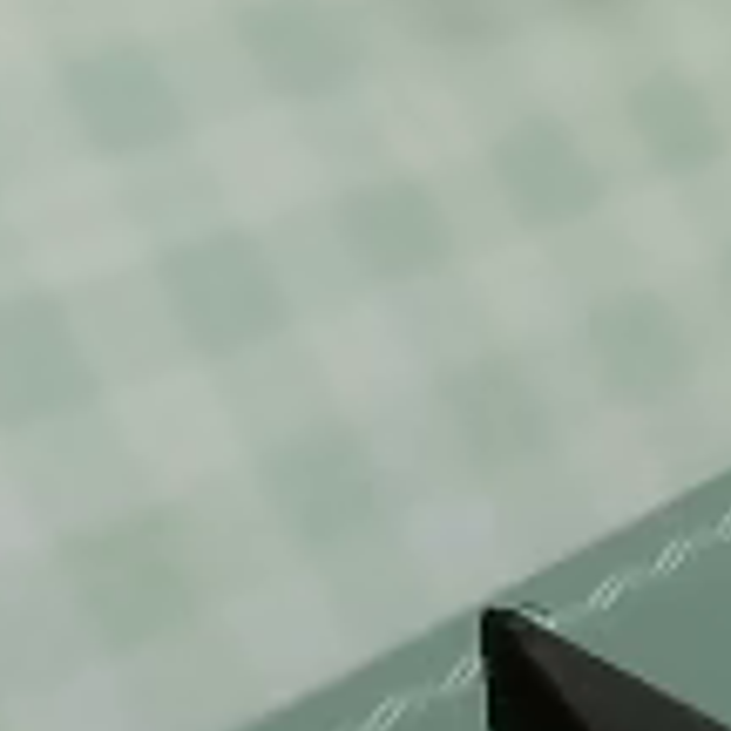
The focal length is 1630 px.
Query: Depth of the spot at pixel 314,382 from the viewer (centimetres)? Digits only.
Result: 55.6
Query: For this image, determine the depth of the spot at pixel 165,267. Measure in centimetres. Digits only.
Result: 54.2
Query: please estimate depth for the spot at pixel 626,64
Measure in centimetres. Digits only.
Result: 69.6
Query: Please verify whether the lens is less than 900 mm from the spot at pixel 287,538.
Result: Yes
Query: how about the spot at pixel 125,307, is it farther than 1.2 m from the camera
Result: No
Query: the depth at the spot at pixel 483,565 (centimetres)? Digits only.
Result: 56.3
